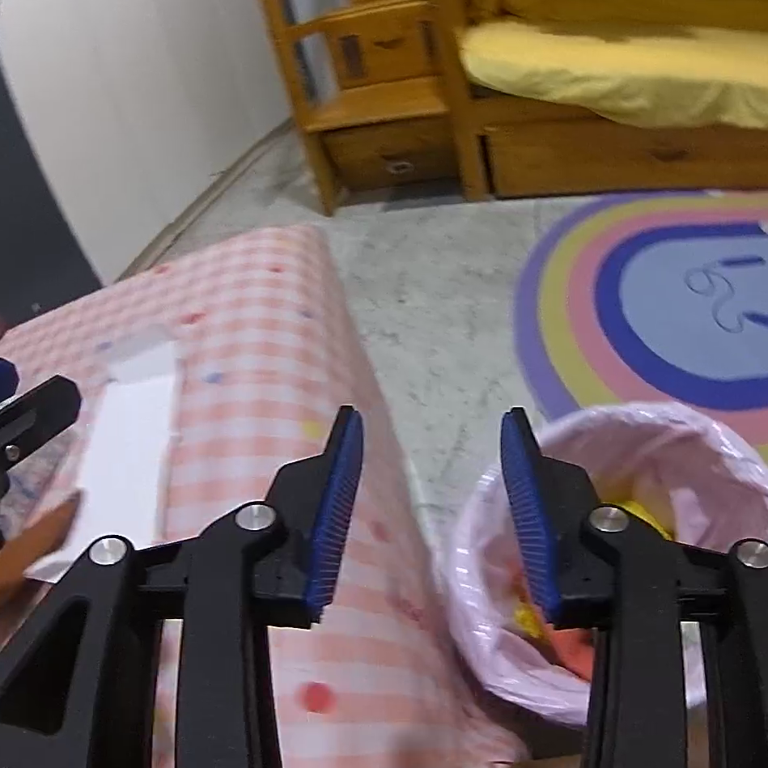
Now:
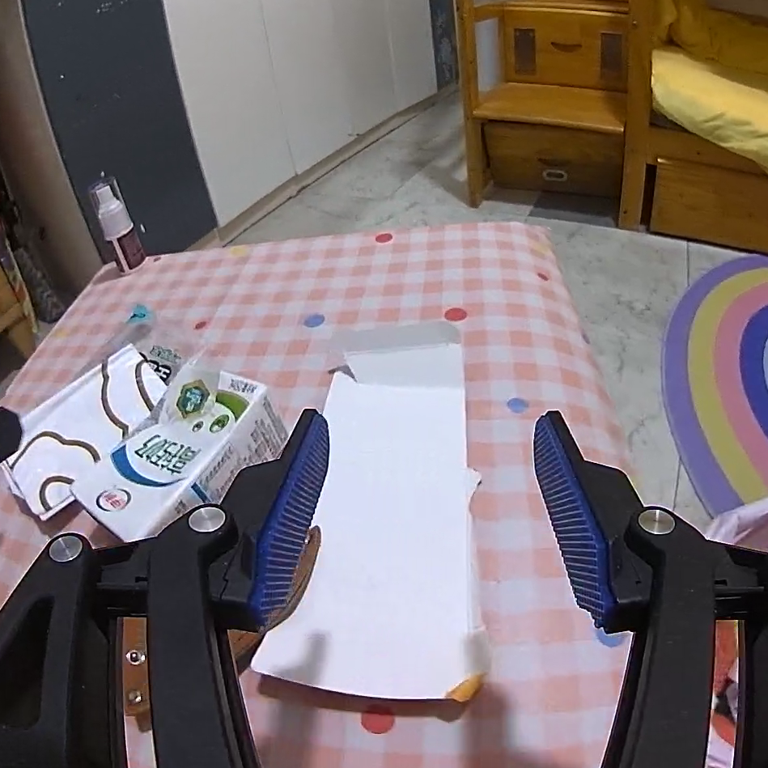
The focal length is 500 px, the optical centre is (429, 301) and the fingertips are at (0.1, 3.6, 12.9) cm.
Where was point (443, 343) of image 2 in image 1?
[161, 344]
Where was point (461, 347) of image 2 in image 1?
[176, 344]
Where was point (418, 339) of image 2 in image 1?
[150, 344]
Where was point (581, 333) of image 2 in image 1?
[301, 311]
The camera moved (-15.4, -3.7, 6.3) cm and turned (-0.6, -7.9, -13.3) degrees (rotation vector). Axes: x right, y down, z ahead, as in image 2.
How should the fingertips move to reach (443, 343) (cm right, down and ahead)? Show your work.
Match in image 1: (161, 344)
Lens distortion: too large to triangulate
Depth ≈ 28.3 cm
Right of the camera = (x - centre x) × depth / focal length = (443 - 429) × 28.3 / 500 = 0.8 cm
Down from the camera = (y - centre y) × depth / focal length = (343 - 301) × 28.3 / 500 = 2.4 cm
From the fingertips = (right, down, depth) - fingertips = (0.8, 2.4, 28.3) - (0.1, 3.6, 12.9) = (0.7, -1.2, 15.4) cm
Is that point where the fingertips would close? no
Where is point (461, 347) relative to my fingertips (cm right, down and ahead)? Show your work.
Match in image 1: (176, 344)
Lens distortion: too large to triangulate
Depth ≈ 30.7 cm
Right of the camera = (x - centre x) × depth / focal length = (461 - 429) × 30.7 / 500 = 2.0 cm
Down from the camera = (y - centre y) × depth / focal length = (347 - 301) × 30.7 / 500 = 2.8 cm
From the fingertips = (right, down, depth) - fingertips = (2.0, 2.8, 30.7) - (0.1, 3.6, 12.9) = (1.9, -0.8, 17.8) cm
Is that point where the fingertips would close? no
